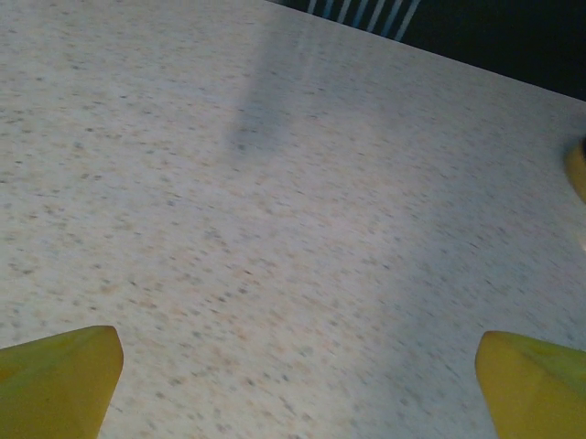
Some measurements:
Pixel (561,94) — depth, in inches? around 18.5in
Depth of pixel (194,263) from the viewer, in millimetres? around 195mm
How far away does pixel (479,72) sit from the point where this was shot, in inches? around 17.2in
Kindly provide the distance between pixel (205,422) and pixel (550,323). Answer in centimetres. around 22.8cm
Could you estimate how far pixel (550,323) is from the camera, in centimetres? around 23.7cm
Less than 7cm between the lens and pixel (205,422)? nope
